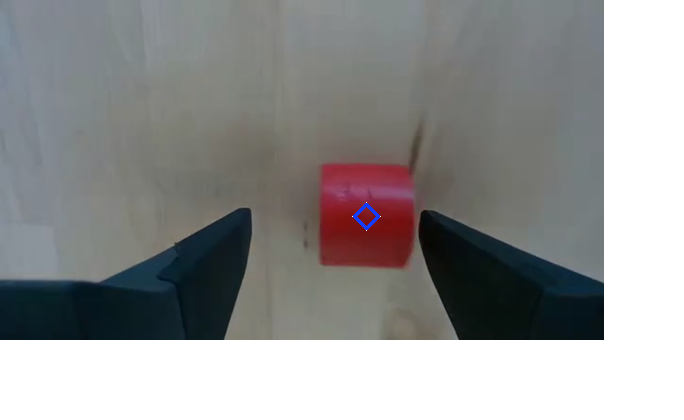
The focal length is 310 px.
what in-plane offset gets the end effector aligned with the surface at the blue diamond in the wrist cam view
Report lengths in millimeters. Roughly 10 mm to the right and 7 mm up.
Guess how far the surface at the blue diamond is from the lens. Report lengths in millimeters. Approximately 101 mm.
